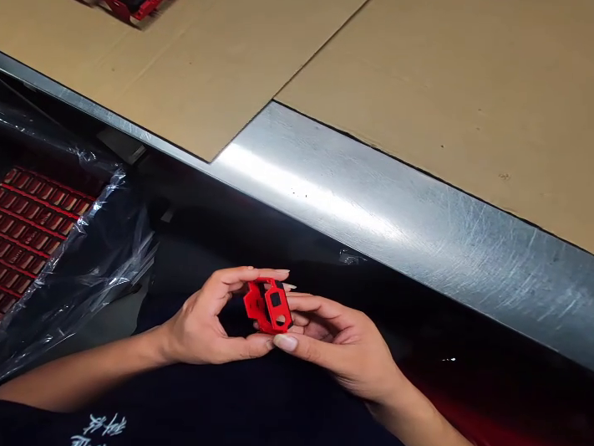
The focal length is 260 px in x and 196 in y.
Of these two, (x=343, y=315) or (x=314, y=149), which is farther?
(x=314, y=149)

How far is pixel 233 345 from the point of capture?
201mm

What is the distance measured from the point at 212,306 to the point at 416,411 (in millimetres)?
192

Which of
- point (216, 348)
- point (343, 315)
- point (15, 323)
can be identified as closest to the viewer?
point (216, 348)

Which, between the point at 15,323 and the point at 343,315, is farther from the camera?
the point at 15,323

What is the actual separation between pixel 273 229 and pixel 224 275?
629 mm

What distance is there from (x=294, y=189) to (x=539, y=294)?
28.6cm

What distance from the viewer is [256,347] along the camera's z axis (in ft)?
0.67

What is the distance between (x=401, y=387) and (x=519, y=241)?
231mm

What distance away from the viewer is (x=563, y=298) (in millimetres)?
352

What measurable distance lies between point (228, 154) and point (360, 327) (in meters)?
0.25

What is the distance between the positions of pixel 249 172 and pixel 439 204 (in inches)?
7.80

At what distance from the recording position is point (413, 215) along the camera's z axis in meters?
0.32

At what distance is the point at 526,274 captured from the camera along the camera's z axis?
345 mm

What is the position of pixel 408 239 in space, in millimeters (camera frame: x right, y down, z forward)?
(106, 24, 314)

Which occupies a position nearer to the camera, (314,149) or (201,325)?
(201,325)

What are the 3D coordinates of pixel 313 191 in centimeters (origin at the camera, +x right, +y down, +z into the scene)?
(1.3, -4.3, 29.4)

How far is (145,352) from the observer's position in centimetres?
20.7

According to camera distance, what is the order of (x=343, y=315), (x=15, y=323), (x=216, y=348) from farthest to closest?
(x=15, y=323) → (x=343, y=315) → (x=216, y=348)

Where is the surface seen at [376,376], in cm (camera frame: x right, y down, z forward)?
(5.7, 15.3, 21.4)

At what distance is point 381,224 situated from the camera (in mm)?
308

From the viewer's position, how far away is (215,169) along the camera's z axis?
0.27 metres

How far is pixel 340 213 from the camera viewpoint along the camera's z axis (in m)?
0.30
